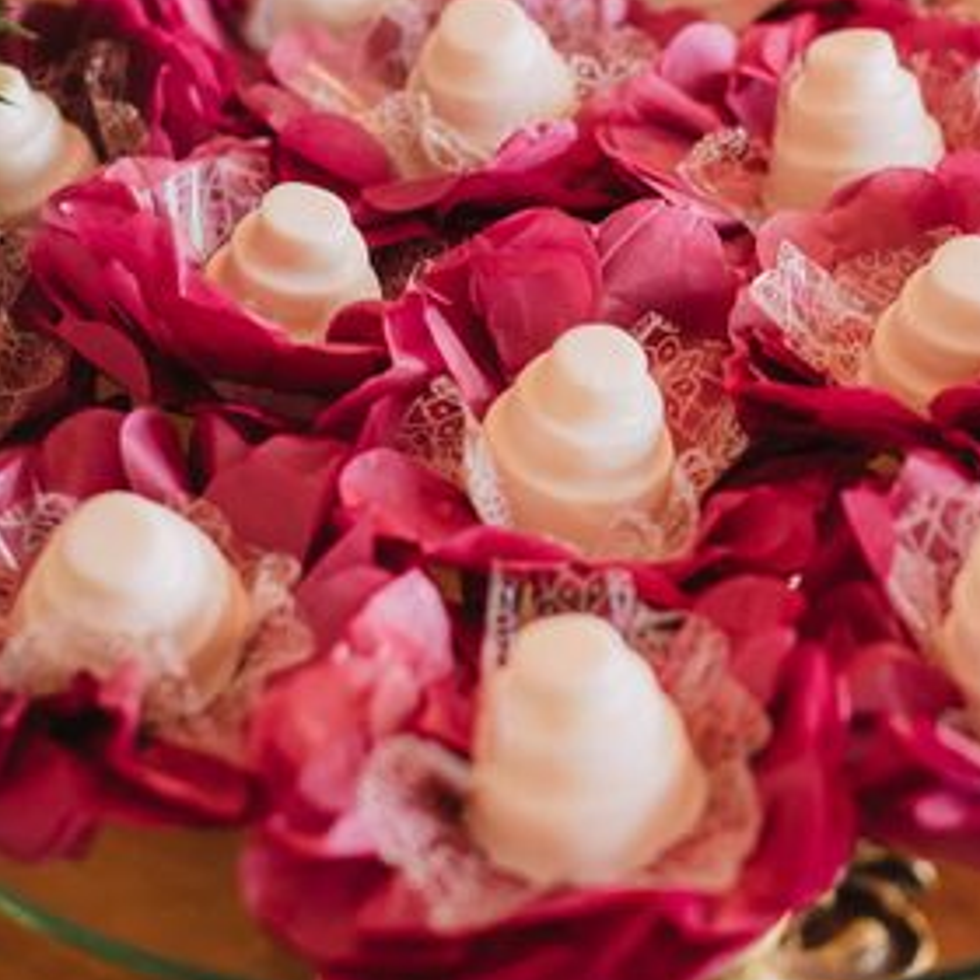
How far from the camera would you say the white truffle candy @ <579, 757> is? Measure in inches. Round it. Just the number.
21
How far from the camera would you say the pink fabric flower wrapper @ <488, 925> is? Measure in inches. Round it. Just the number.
20
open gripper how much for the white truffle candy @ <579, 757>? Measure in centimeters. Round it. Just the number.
3
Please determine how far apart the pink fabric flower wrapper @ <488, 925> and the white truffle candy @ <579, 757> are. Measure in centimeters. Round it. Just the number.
3
